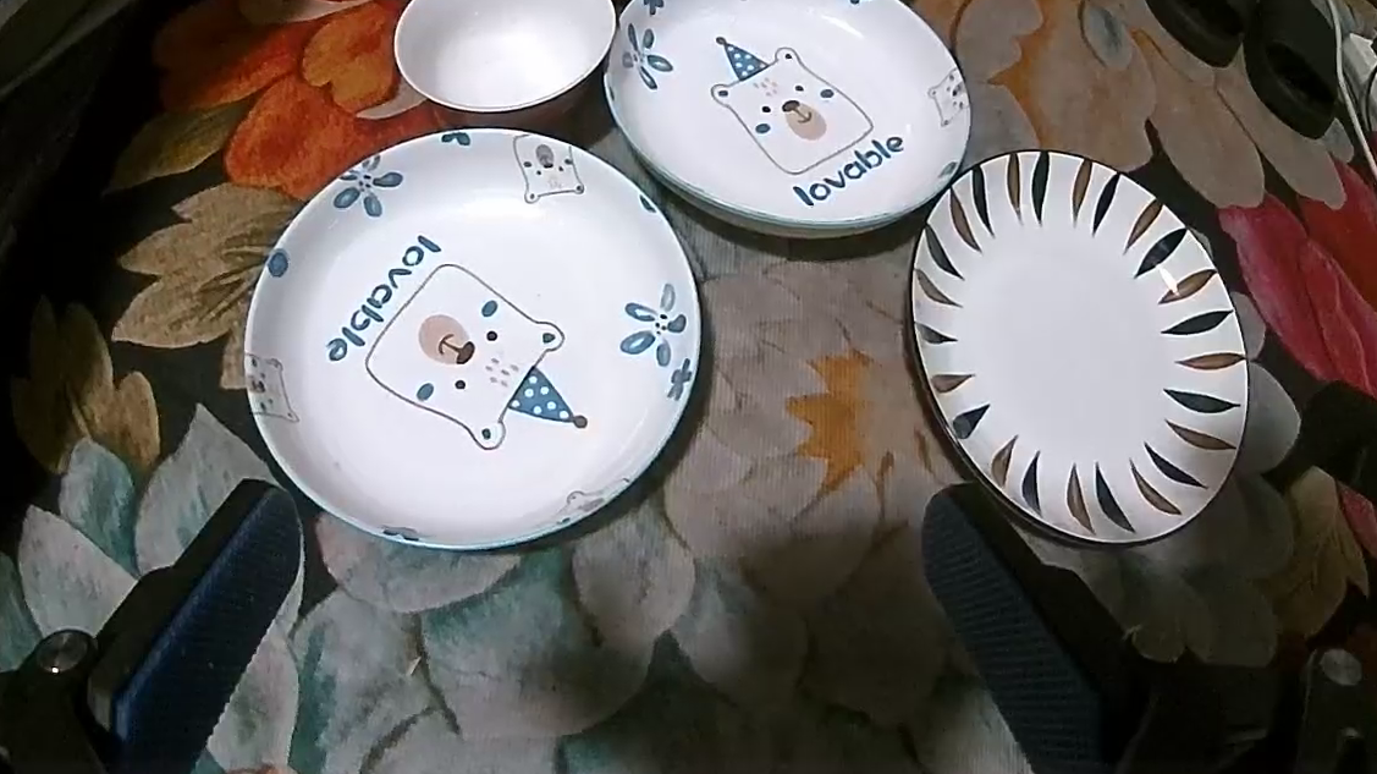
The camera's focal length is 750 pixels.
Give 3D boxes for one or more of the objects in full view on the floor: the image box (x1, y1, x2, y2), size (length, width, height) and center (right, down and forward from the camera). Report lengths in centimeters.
white oval patterned plate: [244, 130, 701, 548], [18.5, 17.5, 2.9], [-9.2, -2.3, 30.3] cm
white oval patterned plate: [911, 150, 1249, 544], [19.4, 19.1, 2.3], [19.8, -1.6, 33.1] cm

